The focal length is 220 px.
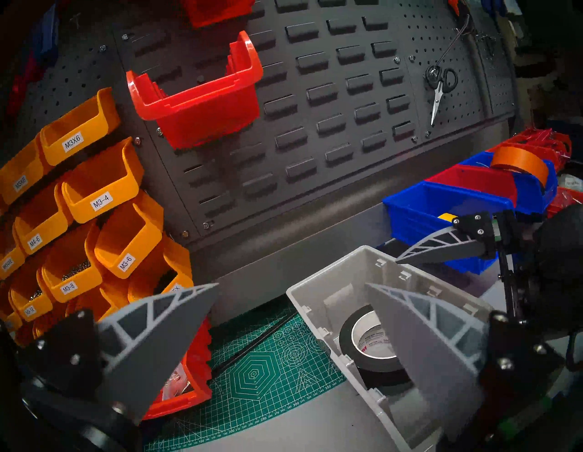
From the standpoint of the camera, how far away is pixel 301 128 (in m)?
0.341

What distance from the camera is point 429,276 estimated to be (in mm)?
249

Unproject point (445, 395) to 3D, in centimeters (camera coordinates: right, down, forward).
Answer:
(4.9, 5.3, 5.7)

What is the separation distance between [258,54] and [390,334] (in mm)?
373

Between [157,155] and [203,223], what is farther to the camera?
[203,223]

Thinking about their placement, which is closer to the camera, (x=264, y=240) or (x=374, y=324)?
(x=374, y=324)

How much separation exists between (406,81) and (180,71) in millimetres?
389

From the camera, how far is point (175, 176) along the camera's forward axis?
31.3cm

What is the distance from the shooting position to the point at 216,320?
0.364 metres

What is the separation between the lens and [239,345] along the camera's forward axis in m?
0.410

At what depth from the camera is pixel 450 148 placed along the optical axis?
453mm

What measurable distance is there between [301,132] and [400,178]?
0.766 feet

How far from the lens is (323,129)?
0.352 meters

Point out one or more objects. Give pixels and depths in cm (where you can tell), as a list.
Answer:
- bin (316, 299): 32.4 cm
- orange roll (520, 164)
- green cutting mat (253, 376): 34.1 cm

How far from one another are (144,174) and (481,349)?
1.249 ft

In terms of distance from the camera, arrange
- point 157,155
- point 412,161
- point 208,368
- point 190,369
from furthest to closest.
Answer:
1. point 412,161
2. point 157,155
3. point 208,368
4. point 190,369

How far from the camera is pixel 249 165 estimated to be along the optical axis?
0.339 m

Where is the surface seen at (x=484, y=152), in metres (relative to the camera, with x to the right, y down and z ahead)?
(0.445, -0.172, 0.437)
